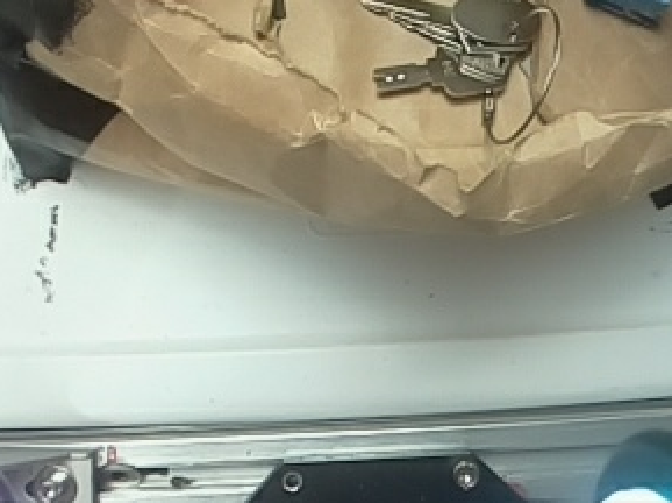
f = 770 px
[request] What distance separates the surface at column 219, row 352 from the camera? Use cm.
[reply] About 27.9 centimeters.
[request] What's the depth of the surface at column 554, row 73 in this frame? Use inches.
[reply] About 11.5 inches.
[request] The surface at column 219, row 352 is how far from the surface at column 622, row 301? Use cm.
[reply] About 14.9 centimeters.
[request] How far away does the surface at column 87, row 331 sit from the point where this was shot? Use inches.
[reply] About 10.9 inches.
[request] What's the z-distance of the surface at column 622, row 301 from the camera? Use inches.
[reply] About 11.3 inches.
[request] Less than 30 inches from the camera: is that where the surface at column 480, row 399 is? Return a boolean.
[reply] True
